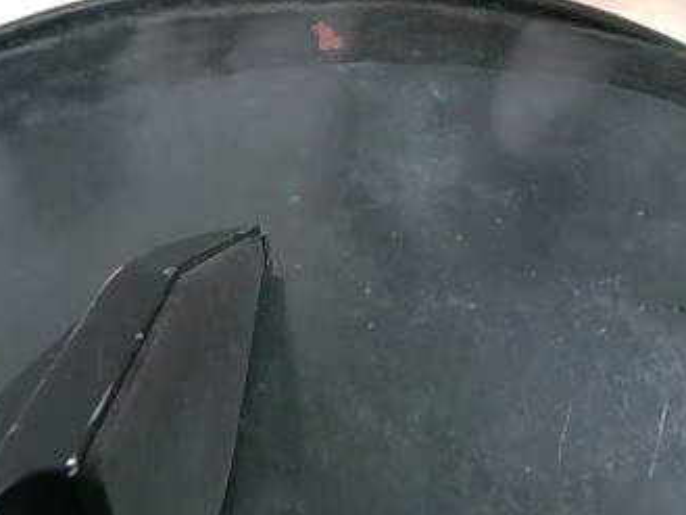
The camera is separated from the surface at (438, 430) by 96 millimeters.
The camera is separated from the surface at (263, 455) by 97 millimeters.
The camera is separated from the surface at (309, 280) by 107 millimeters.
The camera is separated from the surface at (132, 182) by 118 millimeters.
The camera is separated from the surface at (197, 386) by 82 millimeters.
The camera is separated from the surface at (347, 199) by 113 millimeters.
